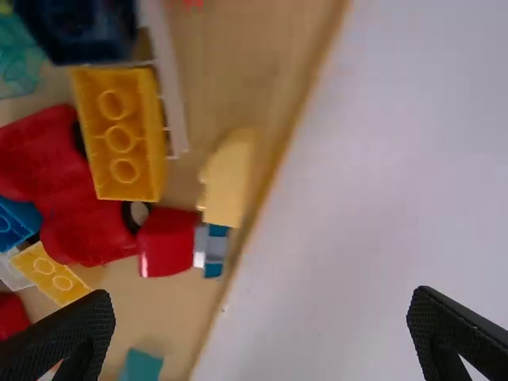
To switch this shot from landscape to portrait, suppose you rotate it a quarter turn to the right, clockwise. Would the yellow block seen at (119, 103) then sit above or below the blue block seen at (20, 217)?
Answer:
below
In the camera's view, would moving the gripper a little to the left bring it sideways nearer to the yellow block seen at (119, 103)?
Answer:
yes
Is the right half of the image free of the blue block seen at (20, 217)?
Answer:
yes
